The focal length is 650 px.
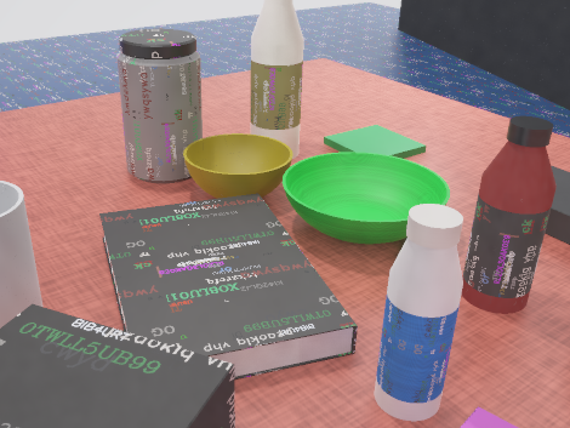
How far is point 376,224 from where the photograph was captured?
0.549 metres

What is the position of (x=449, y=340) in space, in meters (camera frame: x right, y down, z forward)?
(0.098, 0.075, 0.386)

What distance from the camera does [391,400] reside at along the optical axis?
40.6 centimetres

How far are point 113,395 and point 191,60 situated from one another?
0.419 meters

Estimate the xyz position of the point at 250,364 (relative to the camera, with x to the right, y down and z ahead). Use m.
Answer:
(-0.023, 0.102, 0.436)

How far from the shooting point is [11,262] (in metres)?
0.448

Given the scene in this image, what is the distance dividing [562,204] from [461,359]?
24.6 cm

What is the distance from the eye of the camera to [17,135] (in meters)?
0.826

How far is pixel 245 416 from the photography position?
405 mm

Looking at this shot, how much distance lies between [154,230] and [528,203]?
0.304 meters

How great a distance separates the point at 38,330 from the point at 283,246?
22.6cm

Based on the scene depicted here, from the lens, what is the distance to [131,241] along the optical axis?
21.42 inches

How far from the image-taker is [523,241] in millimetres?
483

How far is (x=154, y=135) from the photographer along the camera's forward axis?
2.222ft

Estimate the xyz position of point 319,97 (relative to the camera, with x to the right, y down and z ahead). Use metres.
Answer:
(0.053, -0.180, 1.009)

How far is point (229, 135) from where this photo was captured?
0.721 m
